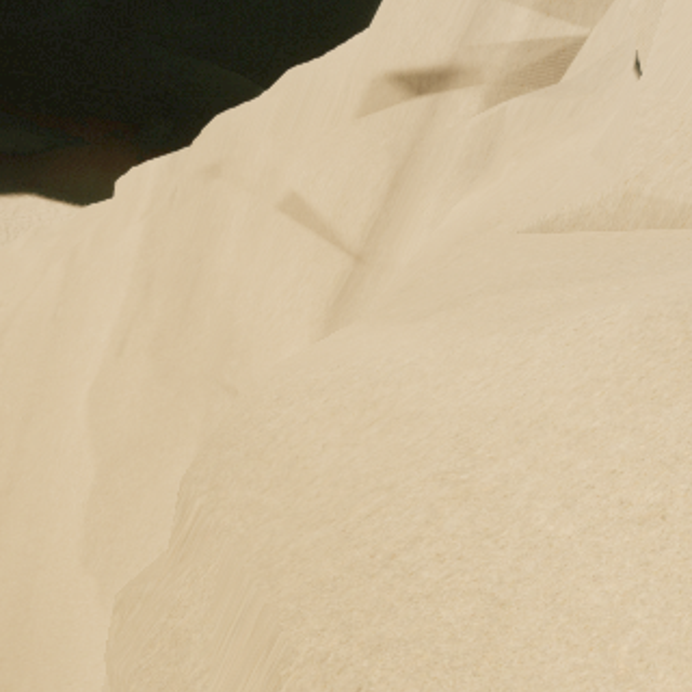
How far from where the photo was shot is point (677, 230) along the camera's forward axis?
7.73ft

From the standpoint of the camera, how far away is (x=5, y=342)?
1094 centimetres

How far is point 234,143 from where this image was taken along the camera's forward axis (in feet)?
28.6

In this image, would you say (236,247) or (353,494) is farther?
(236,247)

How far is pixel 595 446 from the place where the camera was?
134 cm

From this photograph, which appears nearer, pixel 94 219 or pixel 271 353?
pixel 271 353

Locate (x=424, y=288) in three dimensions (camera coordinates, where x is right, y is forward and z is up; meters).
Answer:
(0.42, 3.48, 0.28)

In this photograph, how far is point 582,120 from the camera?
4149mm

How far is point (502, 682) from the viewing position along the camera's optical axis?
1.10 meters

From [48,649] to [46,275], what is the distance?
6.69m

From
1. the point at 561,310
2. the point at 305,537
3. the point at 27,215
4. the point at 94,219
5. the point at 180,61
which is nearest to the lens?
the point at 305,537

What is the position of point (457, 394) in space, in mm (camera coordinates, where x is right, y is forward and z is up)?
(323, 1928, -140)

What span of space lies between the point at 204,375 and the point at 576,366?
7169 mm

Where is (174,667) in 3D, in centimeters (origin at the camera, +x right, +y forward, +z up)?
(-53, 232, -103)

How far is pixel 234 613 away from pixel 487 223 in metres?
2.53

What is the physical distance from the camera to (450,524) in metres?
1.42

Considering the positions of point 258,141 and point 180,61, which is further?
point 180,61

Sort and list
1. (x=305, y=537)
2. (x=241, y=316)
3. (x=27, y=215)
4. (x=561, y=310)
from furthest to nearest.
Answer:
(x=27, y=215) > (x=241, y=316) > (x=561, y=310) > (x=305, y=537)

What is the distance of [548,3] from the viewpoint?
4928 mm

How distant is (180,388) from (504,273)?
6306mm

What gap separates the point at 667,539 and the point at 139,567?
7.54m

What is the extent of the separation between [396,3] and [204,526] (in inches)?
217

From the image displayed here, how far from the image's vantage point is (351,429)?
233 cm
